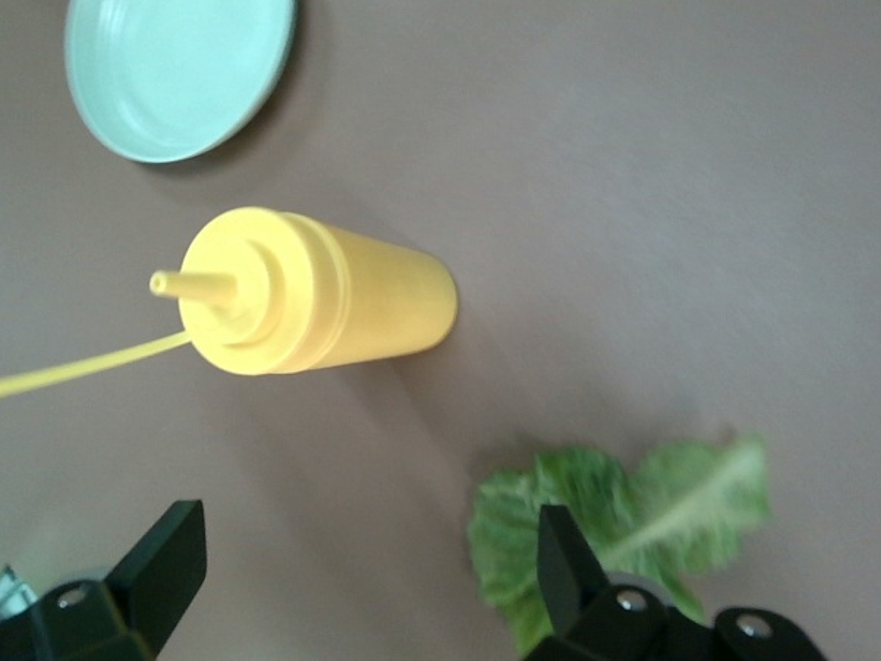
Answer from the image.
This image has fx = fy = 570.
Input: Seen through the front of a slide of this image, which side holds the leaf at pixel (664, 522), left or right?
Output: right
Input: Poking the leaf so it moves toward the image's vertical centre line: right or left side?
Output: right
